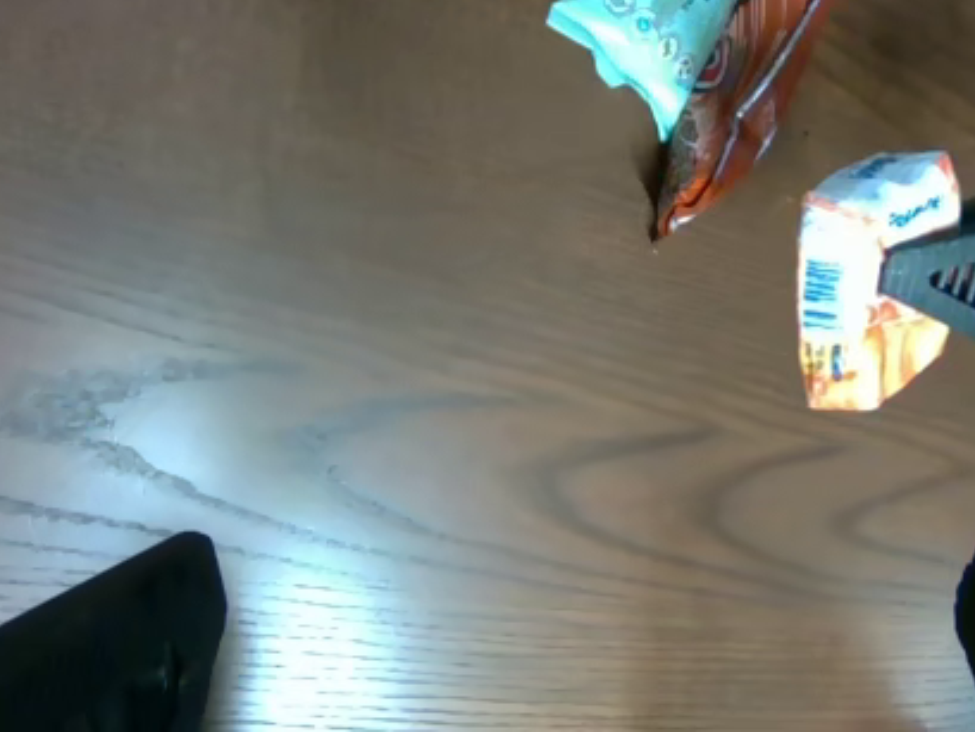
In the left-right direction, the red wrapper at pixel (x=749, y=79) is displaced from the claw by 77 mm right.
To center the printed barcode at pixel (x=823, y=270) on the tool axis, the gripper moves 71 mm right and 21 mm down.
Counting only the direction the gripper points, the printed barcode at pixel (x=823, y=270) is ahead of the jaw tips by 143 mm.
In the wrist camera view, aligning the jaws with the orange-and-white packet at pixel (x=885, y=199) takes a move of 87 mm right and 1 mm up.
